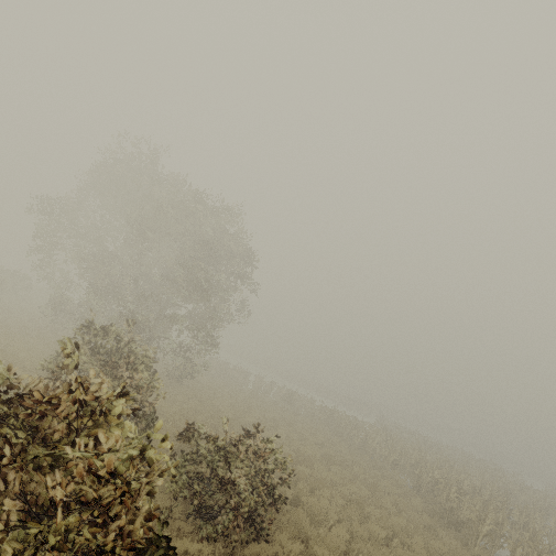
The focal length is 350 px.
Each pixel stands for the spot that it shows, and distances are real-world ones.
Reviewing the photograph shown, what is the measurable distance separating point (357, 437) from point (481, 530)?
11.2 meters

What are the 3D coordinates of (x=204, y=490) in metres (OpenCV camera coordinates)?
(-1.69, 4.89, 7.75)

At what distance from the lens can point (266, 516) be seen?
28.2 ft

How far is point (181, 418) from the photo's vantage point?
1439cm

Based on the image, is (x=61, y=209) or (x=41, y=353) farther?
(x=61, y=209)

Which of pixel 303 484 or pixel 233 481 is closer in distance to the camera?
pixel 233 481

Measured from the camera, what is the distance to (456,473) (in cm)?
2138

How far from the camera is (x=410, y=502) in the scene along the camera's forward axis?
15546 mm

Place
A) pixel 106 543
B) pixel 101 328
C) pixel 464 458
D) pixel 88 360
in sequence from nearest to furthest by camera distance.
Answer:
pixel 106 543
pixel 88 360
pixel 101 328
pixel 464 458

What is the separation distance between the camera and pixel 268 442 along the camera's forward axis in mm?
8782

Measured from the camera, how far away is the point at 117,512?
326cm

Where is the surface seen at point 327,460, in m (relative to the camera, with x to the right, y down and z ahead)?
(2.46, 9.14, 16.88)

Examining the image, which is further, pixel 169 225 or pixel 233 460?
pixel 169 225

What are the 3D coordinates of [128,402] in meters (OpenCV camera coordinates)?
(-2.18, 1.83, 5.02)

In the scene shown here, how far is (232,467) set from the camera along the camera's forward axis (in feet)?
26.3

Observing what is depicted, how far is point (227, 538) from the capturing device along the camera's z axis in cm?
763

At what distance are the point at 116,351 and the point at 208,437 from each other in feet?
14.9

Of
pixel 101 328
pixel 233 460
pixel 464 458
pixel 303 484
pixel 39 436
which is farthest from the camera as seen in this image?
pixel 464 458

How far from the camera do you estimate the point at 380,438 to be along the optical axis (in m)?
24.6

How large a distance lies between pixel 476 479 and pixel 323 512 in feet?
61.2

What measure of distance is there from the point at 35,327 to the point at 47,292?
750 inches
